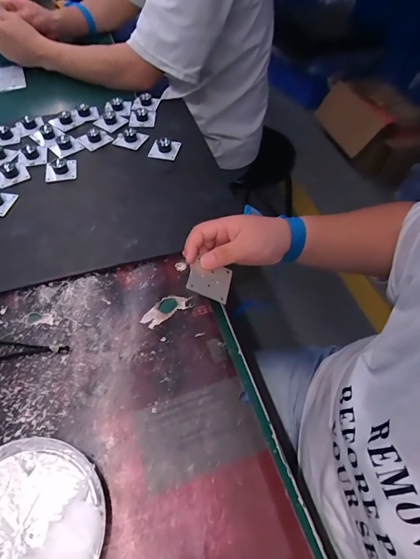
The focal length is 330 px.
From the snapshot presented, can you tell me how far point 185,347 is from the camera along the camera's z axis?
34.2 centimetres

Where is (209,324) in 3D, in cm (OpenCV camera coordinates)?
(-0.1, 4.9, 35.7)

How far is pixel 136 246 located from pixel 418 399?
31.9 centimetres

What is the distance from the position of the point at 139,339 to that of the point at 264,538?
0.20 meters

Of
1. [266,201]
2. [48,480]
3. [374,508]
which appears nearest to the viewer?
[374,508]

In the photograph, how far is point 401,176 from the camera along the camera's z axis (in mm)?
1332

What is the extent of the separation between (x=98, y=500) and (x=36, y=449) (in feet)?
0.23

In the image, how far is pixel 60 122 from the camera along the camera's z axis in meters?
0.55

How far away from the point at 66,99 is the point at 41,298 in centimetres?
55.2

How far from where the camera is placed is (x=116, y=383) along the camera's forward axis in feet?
1.05

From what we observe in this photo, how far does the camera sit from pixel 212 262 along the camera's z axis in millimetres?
341

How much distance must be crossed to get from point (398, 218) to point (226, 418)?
292 millimetres

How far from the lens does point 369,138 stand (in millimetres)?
2006

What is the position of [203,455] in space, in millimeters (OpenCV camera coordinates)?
(-5, 152, 285)

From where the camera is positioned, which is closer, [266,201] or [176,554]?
[176,554]

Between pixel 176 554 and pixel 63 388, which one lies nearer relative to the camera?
pixel 176 554

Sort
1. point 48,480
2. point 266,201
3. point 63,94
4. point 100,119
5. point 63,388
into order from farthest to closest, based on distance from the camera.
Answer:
point 266,201
point 63,94
point 100,119
point 63,388
point 48,480

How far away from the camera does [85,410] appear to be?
12.03 inches

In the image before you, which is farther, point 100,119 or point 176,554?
point 100,119

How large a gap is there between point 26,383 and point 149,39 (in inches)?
22.36

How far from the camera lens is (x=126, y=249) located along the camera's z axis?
0.41m

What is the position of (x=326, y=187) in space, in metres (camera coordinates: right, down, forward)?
(0.457, -0.360, 1.296)

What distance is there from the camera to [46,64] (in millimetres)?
644
